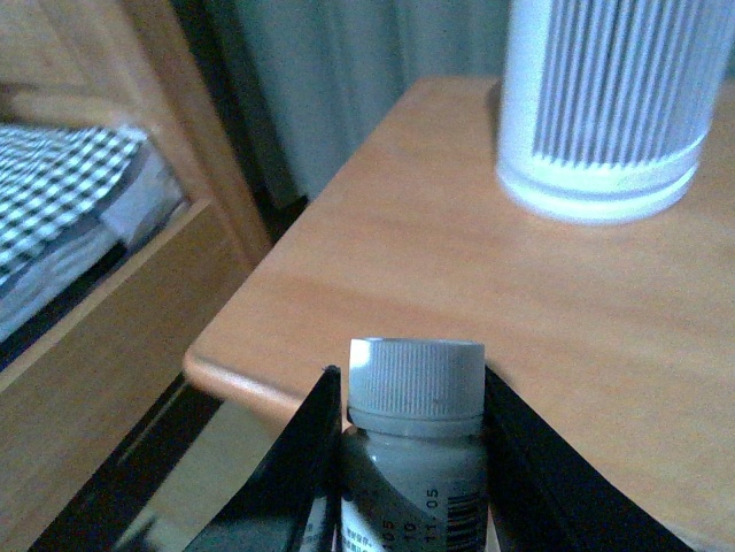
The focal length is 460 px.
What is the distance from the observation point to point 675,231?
0.879 feet

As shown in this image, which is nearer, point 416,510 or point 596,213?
point 416,510

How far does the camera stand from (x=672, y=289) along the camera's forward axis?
0.244 meters

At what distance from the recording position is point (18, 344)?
40.4 centimetres

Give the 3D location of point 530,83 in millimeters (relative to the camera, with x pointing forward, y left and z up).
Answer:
(270, -96, 118)

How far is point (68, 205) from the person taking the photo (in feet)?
1.400

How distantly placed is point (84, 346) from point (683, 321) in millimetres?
484

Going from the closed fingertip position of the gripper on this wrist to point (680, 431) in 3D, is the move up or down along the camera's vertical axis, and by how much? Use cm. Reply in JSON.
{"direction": "down", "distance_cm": 4.1}

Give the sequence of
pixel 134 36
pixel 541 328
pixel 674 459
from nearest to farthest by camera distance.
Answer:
pixel 674 459, pixel 541 328, pixel 134 36

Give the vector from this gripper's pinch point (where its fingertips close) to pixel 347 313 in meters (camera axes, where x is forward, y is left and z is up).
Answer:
(0.168, 0.020, 0.004)

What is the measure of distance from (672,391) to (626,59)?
166mm

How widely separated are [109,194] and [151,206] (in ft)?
0.164

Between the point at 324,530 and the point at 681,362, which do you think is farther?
the point at 681,362

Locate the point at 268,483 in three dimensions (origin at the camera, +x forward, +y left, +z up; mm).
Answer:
(66, 14, -29)

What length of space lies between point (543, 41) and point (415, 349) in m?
0.240

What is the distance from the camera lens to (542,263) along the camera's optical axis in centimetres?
26.8

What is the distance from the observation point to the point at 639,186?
271mm

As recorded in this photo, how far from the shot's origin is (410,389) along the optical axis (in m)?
0.078

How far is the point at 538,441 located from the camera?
75mm

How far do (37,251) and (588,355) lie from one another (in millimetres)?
435

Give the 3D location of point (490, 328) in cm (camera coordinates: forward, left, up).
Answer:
(24.4, -6.6, -2.5)

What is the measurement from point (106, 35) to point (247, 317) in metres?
0.360

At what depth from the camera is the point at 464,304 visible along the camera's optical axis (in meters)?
0.258

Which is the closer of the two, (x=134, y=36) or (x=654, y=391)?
(x=654, y=391)

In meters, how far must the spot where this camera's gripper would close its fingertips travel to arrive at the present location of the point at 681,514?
0.147

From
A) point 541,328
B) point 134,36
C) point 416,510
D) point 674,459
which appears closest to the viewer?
point 416,510

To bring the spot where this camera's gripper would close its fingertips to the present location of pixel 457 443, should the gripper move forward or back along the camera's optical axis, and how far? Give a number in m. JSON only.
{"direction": "back", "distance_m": 0.022}
